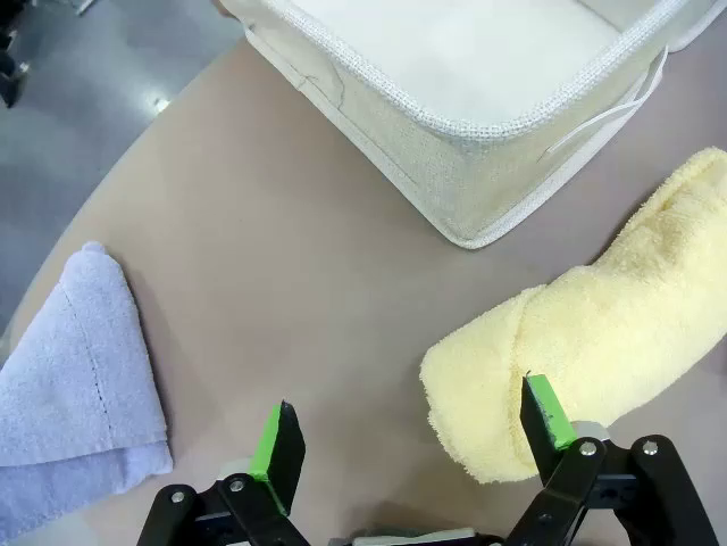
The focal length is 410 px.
Prompt: Now determine: the spot at (454,123) or the light blue folded towel seen at (69,364), which is farther from the camera?
Response: The light blue folded towel seen at (69,364).

Prompt: What's the 3D distance the light blue folded towel seen at (69,364) to the spot at (633,303)?
Response: 31.8 centimeters.

Prompt: From where this photo was taken, how far away is the spot at (578,380)?
Response: 15.1 centimeters.

